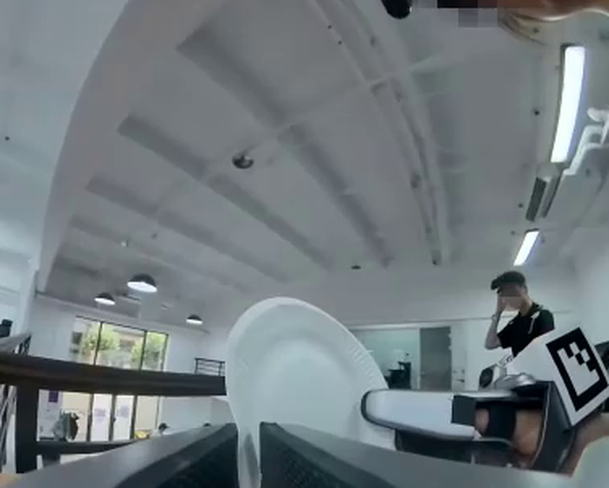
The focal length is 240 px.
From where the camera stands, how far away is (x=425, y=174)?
3253 millimetres

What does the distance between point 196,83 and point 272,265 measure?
14.986 ft

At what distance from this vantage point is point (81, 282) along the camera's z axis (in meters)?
5.004

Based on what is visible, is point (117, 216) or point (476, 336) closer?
point (117, 216)

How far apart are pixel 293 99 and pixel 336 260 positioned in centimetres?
422.4

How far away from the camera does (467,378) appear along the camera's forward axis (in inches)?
184.55

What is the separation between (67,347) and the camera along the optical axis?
4.312 meters

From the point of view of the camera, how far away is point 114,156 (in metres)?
3.028

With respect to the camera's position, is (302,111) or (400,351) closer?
(302,111)

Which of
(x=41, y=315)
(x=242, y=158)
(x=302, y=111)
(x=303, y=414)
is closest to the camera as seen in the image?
(x=303, y=414)

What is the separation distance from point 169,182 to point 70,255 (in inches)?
165.49

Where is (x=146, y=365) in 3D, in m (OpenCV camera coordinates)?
(-4.819, 3.612, 5.886)

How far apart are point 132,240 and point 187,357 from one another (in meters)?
4.522

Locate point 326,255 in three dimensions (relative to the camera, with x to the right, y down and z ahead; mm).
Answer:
(537, 269, 6101)

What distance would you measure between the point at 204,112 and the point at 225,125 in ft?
1.019

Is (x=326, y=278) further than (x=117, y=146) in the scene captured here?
Yes

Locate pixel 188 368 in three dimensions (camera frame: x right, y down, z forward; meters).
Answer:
(-3.844, 4.128, 6.881)

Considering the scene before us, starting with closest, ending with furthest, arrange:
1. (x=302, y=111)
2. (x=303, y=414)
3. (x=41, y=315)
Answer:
(x=303, y=414)
(x=302, y=111)
(x=41, y=315)

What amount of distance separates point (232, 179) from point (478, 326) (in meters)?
5.893

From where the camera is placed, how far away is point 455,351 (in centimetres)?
506.2

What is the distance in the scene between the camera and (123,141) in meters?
2.876

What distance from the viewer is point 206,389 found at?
751mm

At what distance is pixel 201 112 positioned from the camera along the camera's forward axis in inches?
110.40
